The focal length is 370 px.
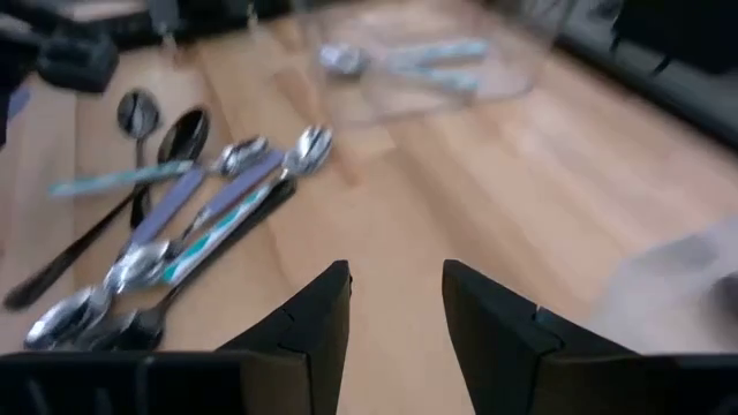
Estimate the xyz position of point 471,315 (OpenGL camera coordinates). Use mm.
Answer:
(24, -24, -85)

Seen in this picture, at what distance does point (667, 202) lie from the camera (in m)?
0.300

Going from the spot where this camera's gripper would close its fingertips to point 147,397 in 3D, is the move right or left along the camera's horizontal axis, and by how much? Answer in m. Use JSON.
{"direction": "left", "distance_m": 0.031}

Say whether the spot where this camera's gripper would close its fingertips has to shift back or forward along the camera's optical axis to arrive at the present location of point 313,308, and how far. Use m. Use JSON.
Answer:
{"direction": "back", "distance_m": 0.037}

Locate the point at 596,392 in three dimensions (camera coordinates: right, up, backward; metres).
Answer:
(0.030, -0.024, -0.048)

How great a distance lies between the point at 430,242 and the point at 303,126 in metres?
0.177

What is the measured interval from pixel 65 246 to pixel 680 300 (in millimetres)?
441

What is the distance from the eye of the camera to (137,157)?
0.340m

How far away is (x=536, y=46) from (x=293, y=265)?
15.85 inches

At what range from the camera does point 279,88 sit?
0.411m

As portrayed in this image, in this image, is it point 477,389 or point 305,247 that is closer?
point 477,389

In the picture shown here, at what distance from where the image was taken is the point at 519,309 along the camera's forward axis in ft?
0.244

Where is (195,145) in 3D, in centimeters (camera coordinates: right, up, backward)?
(-14.9, 5.6, -32.6)

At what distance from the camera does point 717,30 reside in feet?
5.692

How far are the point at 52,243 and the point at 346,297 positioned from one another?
0.306 meters

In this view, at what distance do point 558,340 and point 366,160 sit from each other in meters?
0.283

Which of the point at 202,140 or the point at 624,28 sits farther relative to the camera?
the point at 624,28

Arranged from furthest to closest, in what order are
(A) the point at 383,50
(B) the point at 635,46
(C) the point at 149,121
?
1. (B) the point at 635,46
2. (A) the point at 383,50
3. (C) the point at 149,121

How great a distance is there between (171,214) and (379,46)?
0.317 metres

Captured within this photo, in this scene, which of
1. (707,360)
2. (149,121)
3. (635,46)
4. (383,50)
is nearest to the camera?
(707,360)

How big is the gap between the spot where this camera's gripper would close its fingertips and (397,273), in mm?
157

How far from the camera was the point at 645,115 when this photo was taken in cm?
37.0

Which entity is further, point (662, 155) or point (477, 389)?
point (662, 155)

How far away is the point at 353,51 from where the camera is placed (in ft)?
1.373

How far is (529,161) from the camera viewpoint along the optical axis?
1.086 ft

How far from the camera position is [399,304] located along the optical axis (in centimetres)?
24.8

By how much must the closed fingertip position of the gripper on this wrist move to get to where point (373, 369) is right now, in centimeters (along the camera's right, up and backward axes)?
(-0.6, -7.7, -11.3)
